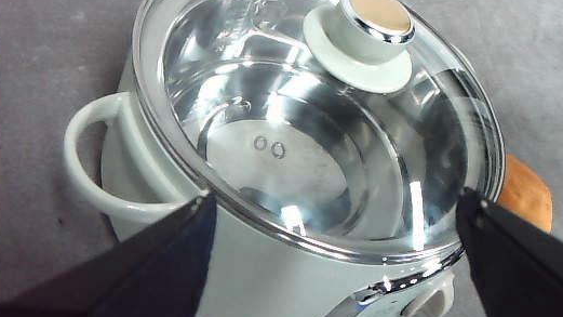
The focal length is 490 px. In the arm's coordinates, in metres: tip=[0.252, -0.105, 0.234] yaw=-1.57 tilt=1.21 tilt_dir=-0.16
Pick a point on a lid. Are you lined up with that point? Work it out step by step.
Lid: pixel (302, 94)
Where the gripper would land, going straight down: below the picture
Offset right in the picture ≈ 0.032 m
Offset up in the picture ≈ 0.218 m
Picture right, in the arm's axes = (cos(yaw), sin(yaw)) = (cos(-1.57), sin(-1.57)) = (0.001, -1.000)
Picture up, in the arm's axes = (-sin(yaw), cos(yaw)) = (1.000, 0.001)
Move = offset right × picture right + offset up × picture up = 0.032 × (0.001, -1.000) + 0.218 × (1.000, 0.001) = (0.218, -0.032) m
New position = tip + move = (0.252, -0.105) + (0.218, -0.032) = (0.470, -0.137) m
Length of the move = √(0.218² + (-0.032)²) = 0.220 m
Lined up (within 0.02 m)? 0.220 ≥ 0.02, so no
